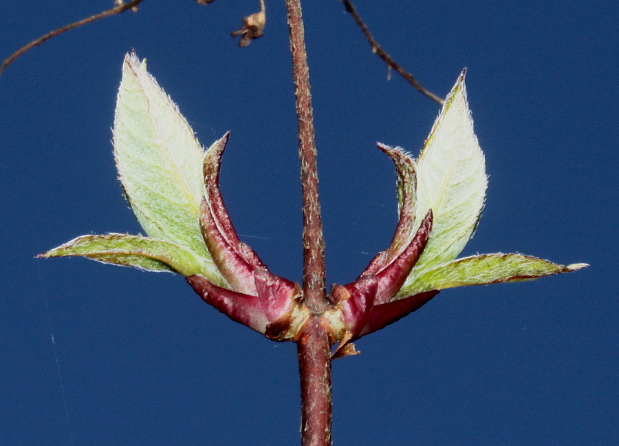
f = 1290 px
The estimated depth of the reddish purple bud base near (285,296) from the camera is 4.5 in.
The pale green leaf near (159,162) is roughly 0.3 in across.
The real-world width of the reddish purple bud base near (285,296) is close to 0.9 in.
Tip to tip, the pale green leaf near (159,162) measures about 0.9 in.
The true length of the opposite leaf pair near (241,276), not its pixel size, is 2.0 in.
